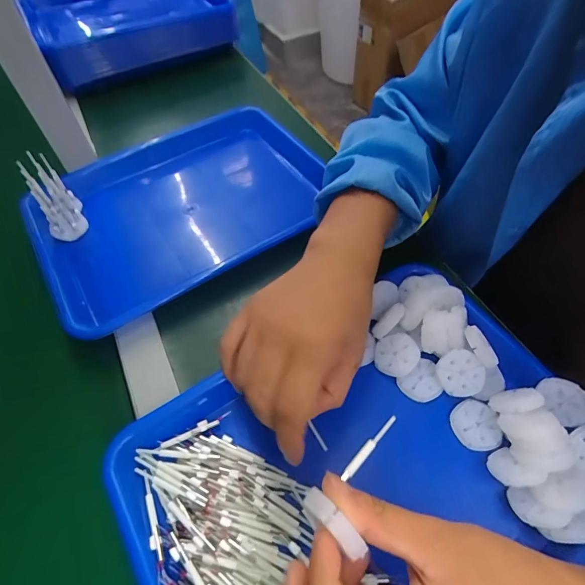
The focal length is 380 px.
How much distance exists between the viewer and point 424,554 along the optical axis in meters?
0.181

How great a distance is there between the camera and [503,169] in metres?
0.304

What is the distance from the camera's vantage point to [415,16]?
1537 mm

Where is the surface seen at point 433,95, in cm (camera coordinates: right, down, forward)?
(12.7, -17.7, 34.5)

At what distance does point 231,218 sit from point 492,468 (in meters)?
0.360

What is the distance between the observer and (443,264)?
1.347 feet

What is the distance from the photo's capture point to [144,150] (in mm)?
505

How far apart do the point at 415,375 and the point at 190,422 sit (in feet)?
0.638

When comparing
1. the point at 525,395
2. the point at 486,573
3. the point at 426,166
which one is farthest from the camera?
the point at 426,166

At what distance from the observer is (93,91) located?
0.642m

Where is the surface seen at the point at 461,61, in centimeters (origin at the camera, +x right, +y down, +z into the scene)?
(13.5, -18.5, 30.8)

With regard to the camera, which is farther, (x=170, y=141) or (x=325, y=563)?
(x=170, y=141)

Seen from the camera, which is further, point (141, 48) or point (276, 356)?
point (141, 48)

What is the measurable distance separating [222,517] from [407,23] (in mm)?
1832

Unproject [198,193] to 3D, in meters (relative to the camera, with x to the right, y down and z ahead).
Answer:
(-0.122, -0.128, 0.499)

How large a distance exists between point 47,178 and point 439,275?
1.382 feet

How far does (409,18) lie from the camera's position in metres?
1.531

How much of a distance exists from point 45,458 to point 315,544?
0.650m

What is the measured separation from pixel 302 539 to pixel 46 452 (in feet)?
1.905

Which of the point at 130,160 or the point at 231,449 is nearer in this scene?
the point at 231,449

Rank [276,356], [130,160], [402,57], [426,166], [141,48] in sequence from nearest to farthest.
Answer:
[276,356]
[426,166]
[130,160]
[141,48]
[402,57]

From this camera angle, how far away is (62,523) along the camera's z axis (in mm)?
647

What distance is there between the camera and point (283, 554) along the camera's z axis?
0.265 m
